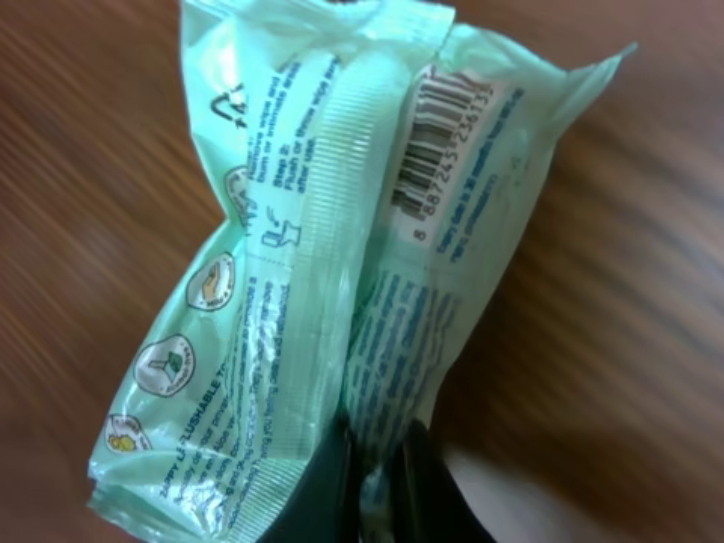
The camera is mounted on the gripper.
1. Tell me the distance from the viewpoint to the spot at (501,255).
9.1 centimeters
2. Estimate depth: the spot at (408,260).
8.5 centimeters
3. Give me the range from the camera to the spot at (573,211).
9.6 centimeters
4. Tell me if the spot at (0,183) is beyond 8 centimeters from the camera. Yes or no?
yes
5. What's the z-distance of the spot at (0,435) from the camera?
17.3 centimeters
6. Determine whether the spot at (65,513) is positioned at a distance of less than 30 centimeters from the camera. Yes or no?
yes
